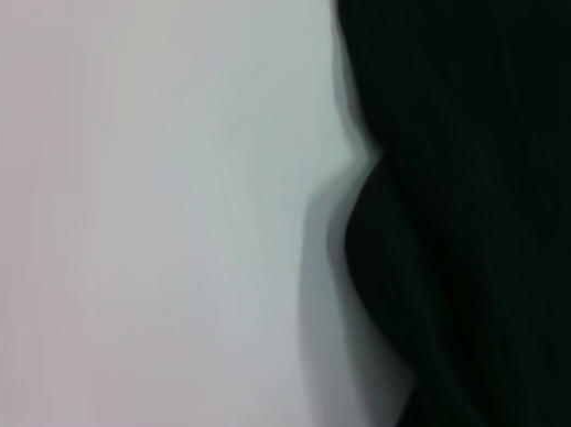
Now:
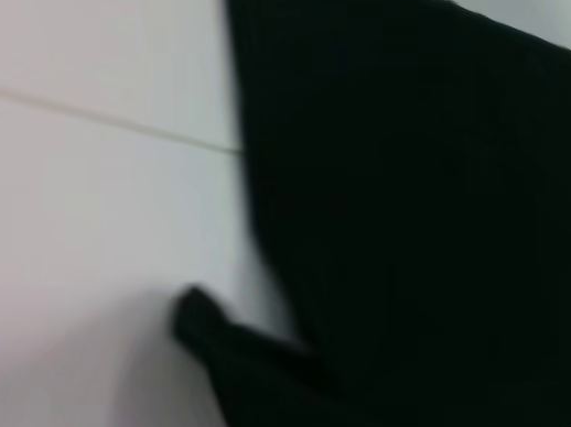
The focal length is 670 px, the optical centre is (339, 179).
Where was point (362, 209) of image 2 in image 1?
[454, 34]
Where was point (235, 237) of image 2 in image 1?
[318, 19]
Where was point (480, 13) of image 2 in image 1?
out of view
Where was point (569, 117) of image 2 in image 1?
out of view
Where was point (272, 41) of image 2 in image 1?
out of view
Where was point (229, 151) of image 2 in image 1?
out of view
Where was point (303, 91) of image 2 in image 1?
out of view
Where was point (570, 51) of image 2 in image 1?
out of view
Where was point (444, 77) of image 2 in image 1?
out of view
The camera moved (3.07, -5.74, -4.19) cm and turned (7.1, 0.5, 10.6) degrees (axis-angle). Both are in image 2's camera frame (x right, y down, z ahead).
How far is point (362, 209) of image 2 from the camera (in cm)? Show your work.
Same point in image 1: (454, 34)
Lens distortion: small
With the camera's turn undone = (454, 34) rotated by (-7.1, -0.5, -10.6) degrees = (425, 101)
Disparity in y = 101 − 209 = -108 px
Pixels from centre = 101 − 179 = -78 px
Depth = (focal length × move down − pixels from centre × move ahead) ÷ disparity = (670 × (-5.74) − (-78) × (-4.19)) ÷ (-108) = (-3845.8 − 326.82) ÷ (-108) = -4172.62 ÷ (-108) = 38.6 cm
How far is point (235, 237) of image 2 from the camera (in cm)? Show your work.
Same point in image 1: (318, 19)
Lens distortion: small
With the camera's turn undone = (318, 19) rotated by (-7.1, -0.5, -10.6) degrees = (292, 111)
Disparity in y = 111 − 237 = -126 px
Pixels from centre = 111 − 179 = -68 px
Depth = (focal length × move down − pixels from centre × move ahead) ÷ disparity = (670 × (-5.74) − (-68) × (-4.19)) ÷ (-126) = (-3845.8 − 284.92) ÷ (-126) = -4130.72 ÷ (-126) = 32.8 cm
